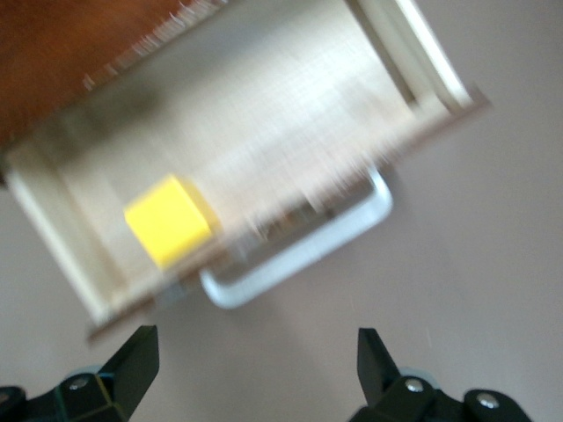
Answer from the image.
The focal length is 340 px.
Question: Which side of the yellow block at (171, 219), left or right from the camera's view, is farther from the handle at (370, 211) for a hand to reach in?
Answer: Left

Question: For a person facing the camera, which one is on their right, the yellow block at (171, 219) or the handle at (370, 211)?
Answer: The yellow block

